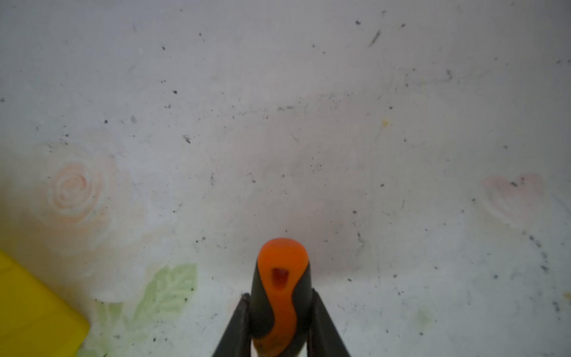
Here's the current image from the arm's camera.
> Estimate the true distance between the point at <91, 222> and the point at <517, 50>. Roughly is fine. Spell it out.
two hundred eighty-two millimetres
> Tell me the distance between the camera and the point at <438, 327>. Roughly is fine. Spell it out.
one hundred twenty-one millimetres
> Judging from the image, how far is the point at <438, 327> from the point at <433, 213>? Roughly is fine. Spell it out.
sixty-five millimetres
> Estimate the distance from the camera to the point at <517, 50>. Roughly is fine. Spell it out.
one hundred nineteen millimetres
